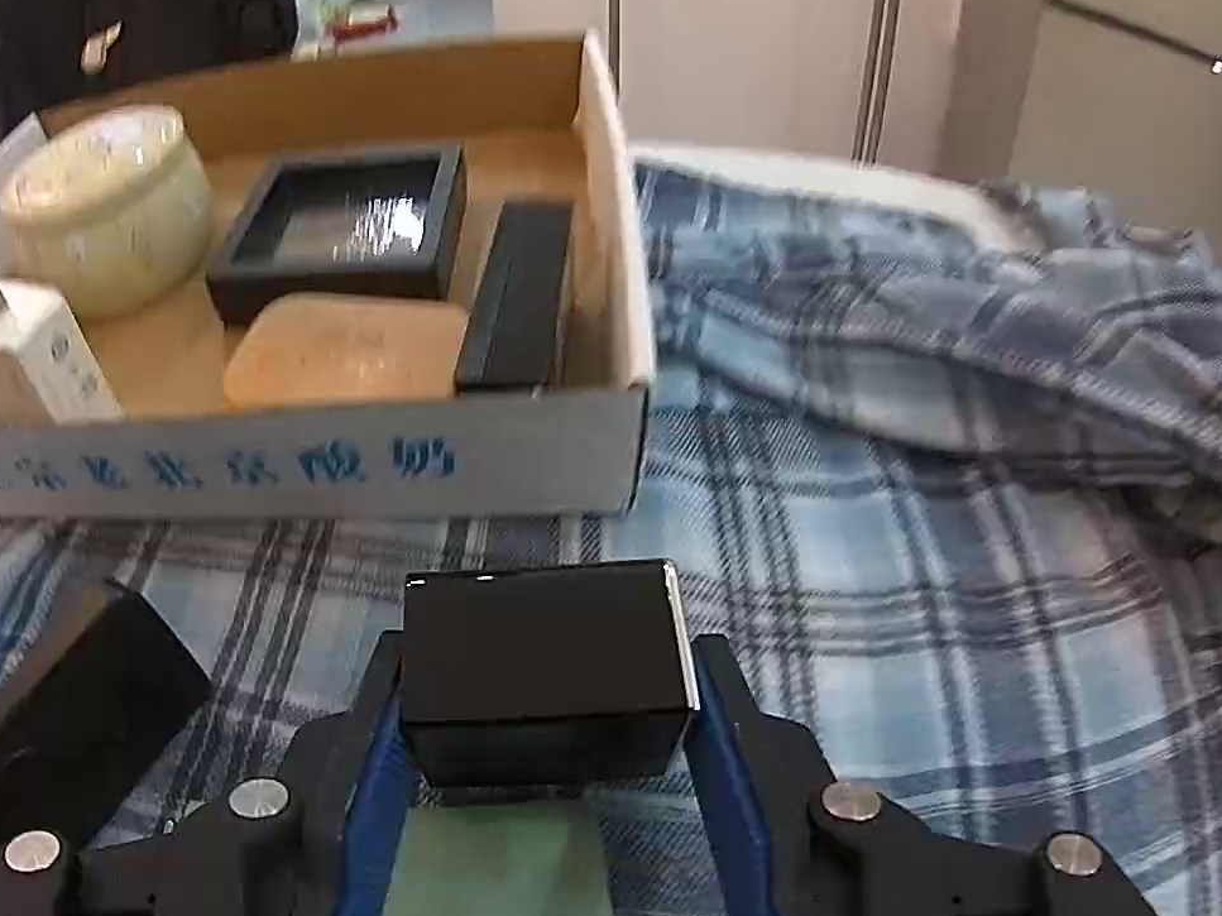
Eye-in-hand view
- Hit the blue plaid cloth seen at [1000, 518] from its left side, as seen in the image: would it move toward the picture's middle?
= no
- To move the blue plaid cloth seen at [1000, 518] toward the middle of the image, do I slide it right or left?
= left
